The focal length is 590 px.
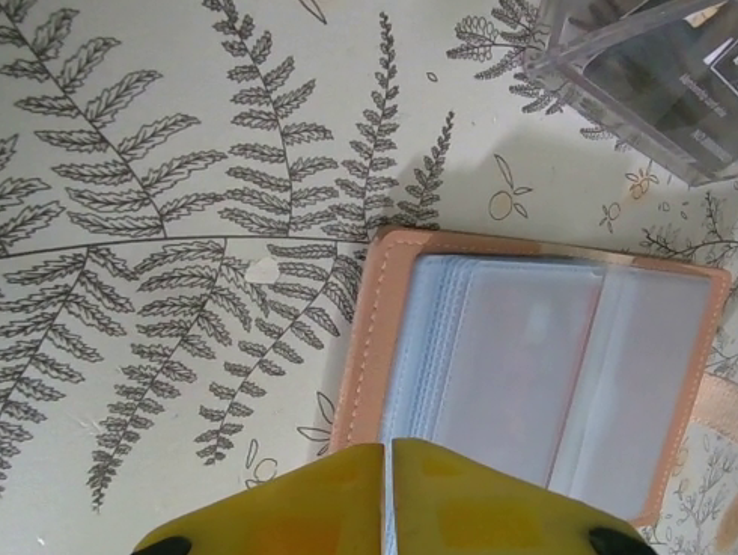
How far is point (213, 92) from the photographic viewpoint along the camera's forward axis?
10.5 centimetres

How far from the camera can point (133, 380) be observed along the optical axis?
11.2 cm

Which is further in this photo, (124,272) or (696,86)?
(696,86)

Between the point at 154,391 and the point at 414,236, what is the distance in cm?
6.3

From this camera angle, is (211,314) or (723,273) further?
(723,273)

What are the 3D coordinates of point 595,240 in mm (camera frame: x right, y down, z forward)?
(71, -12, 183)

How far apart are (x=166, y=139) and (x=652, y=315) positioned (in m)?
0.161

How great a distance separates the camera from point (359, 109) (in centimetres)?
12.2

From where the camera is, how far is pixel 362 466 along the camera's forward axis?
0.268ft

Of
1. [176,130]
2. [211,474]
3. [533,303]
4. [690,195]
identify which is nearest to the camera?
[176,130]

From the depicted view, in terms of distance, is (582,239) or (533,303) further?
(582,239)

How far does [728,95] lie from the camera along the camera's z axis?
15.7 centimetres

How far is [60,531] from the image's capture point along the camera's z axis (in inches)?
4.42

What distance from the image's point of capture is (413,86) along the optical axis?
12.8cm

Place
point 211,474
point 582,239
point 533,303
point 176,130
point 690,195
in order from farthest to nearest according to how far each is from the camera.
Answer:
point 690,195 > point 582,239 > point 533,303 > point 211,474 > point 176,130

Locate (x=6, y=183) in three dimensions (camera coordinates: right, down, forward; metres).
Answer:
(-0.056, -0.015, 0.091)

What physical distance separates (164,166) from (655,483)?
0.215 m

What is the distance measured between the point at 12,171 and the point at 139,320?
0.033m

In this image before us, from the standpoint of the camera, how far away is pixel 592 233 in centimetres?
18.1

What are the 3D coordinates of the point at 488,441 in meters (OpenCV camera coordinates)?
(0.032, 0.043, 0.157)

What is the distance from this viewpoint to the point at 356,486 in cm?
7.5

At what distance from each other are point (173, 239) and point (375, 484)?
0.195 feet
